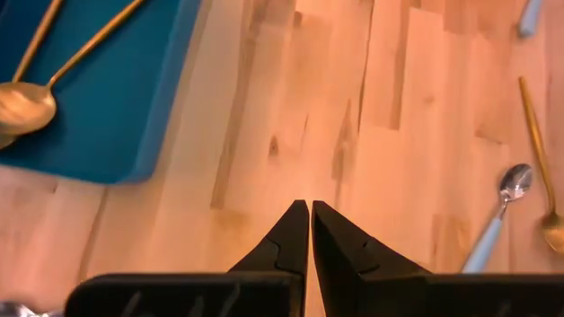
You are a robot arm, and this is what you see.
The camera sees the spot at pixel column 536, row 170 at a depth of 31.8 centimetres.
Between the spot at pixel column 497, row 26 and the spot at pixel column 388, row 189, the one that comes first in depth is the spot at pixel column 388, row 189.
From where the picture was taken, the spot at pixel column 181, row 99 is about 28.1 centimetres away.
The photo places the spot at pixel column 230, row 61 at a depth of 29.5 centimetres.
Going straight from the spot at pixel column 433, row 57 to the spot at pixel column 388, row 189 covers 16.4 centimetres.
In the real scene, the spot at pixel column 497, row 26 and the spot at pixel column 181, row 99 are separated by 37.8 centimetres, point to point.
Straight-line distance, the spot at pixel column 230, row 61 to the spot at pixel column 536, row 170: 35.3 centimetres.
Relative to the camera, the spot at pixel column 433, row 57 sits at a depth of 32.9 centimetres.
